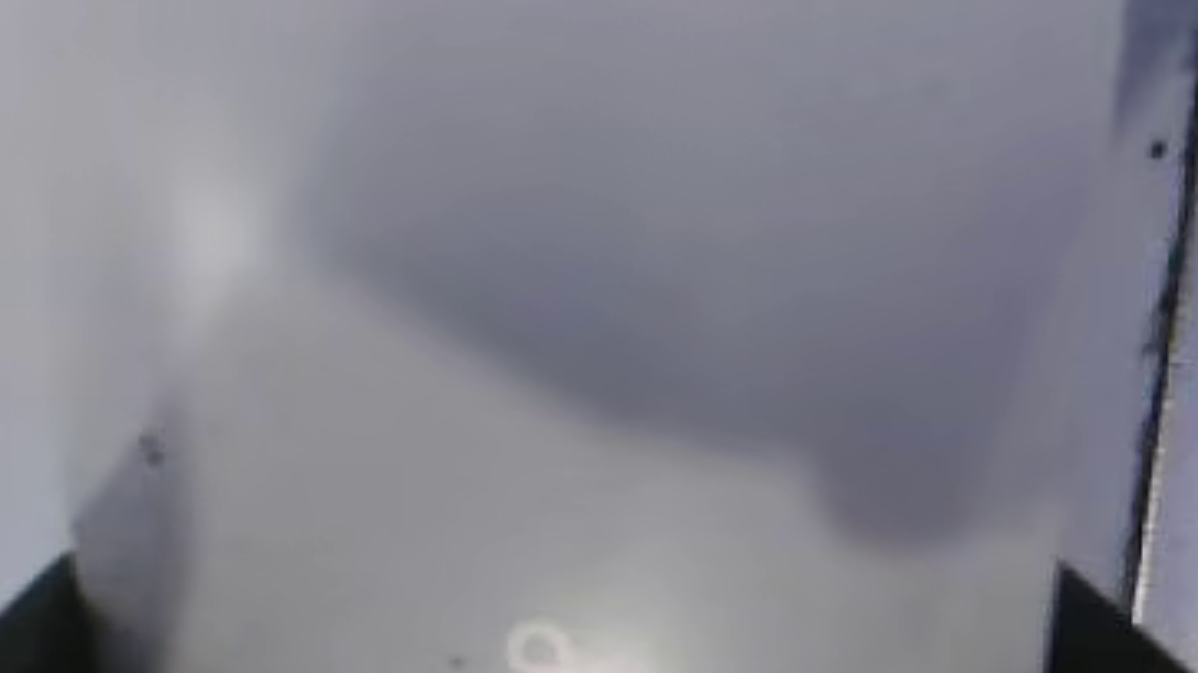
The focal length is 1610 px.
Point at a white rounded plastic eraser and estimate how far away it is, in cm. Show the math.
Pixel: (565, 31)
Endpoints: (67, 385), (1014, 385)
Span in pixels = 1014 − 67 = 947 px
Actual span ≈ 5.6 cm
Distance = focal length × actual span ÷ span in pixels = 1610 × 5.6 ÷ 947 = 9.5 cm
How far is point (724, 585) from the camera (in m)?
0.10
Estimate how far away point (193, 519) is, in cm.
10.1
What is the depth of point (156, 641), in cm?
10.5
